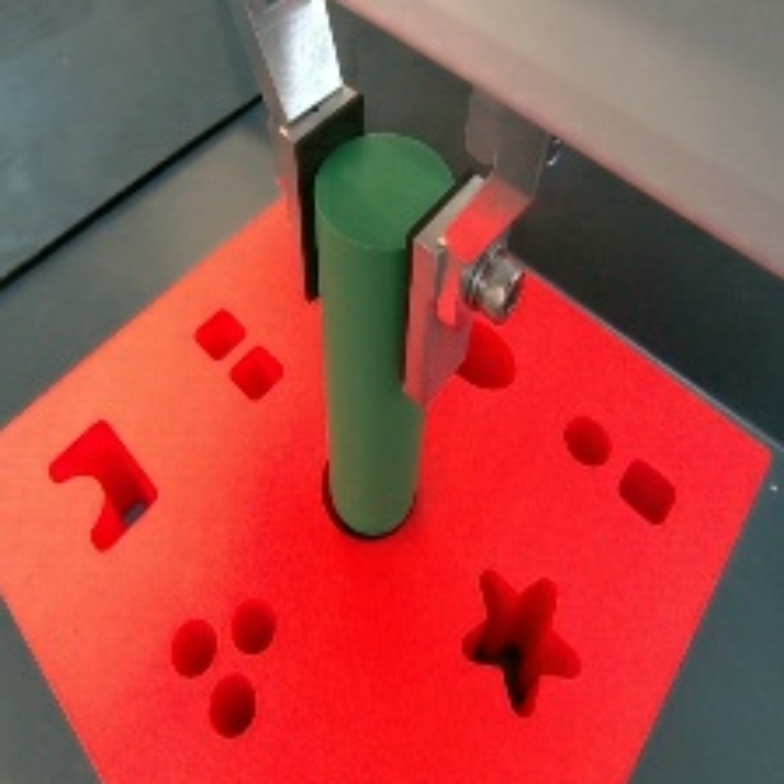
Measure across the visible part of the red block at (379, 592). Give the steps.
True size ≈ 24.3 cm
Endpoints: (13, 425), (653, 717)
Size in pixels = sqrt((653 - 13)^2 + (717 - 425)^2) = 703 px
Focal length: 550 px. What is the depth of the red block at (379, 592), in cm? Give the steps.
Distance from the camera = focal length * true size / size in pixels = 550 * 24.3 / 703 = 19.0 cm
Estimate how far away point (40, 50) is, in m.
0.334
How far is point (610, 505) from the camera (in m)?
0.199
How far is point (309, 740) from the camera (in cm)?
16.4
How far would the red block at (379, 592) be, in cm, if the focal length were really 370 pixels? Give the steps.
Distance from the camera = focal length * true size / size in pixels = 370 * 24.3 / 703 = 12.8 cm
